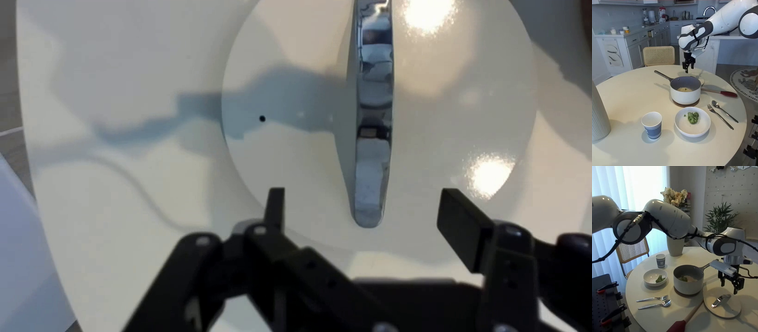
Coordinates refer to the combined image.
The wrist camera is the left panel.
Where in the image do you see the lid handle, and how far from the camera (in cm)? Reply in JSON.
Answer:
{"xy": [373, 120], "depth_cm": 20.4}

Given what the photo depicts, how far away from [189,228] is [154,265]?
53 millimetres

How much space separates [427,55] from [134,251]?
278mm

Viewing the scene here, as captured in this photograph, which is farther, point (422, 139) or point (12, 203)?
point (12, 203)

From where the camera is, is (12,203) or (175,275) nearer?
(175,275)

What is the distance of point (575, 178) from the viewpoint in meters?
0.240

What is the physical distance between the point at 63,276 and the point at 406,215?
1.004ft

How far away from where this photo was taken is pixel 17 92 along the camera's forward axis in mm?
1036

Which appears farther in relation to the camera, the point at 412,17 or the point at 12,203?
the point at 12,203

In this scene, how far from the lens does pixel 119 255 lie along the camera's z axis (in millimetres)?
296

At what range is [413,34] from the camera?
21.3cm

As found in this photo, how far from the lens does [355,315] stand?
7.3 cm

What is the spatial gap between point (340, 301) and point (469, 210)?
8.4 centimetres

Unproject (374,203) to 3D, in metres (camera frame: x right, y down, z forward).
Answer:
(0.052, 0.025, 0.236)

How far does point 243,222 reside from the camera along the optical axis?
0.264 m

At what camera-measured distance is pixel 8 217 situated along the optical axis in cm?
101.5

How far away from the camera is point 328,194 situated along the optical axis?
25.1 cm

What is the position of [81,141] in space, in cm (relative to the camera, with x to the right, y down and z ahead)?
(-17.0, -2.0, 26.6)
